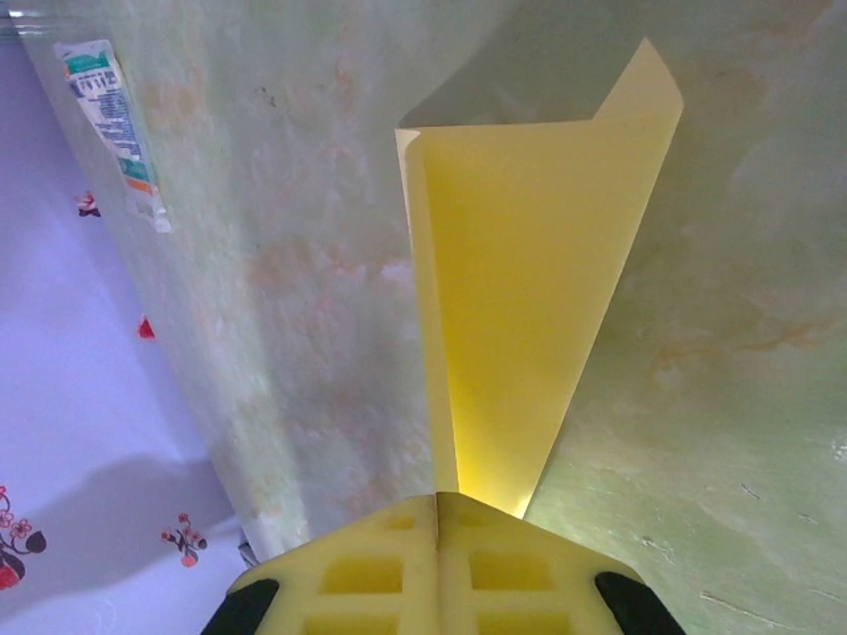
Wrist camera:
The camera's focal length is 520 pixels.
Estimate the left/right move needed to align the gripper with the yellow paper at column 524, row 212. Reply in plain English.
Seen from the wrist camera, the yellow paper at column 524, row 212 is offset from the fingertips by 1.8 centimeters to the right.
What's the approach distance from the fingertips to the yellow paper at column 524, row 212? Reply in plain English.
In the pointing direction, the distance still to close between the jaws and the yellow paper at column 524, row 212 is 3.6 centimeters.
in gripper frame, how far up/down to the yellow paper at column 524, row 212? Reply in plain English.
The up/down offset of the yellow paper at column 524, row 212 from the tool axis, in the tool frame, is 4.7 centimeters up.
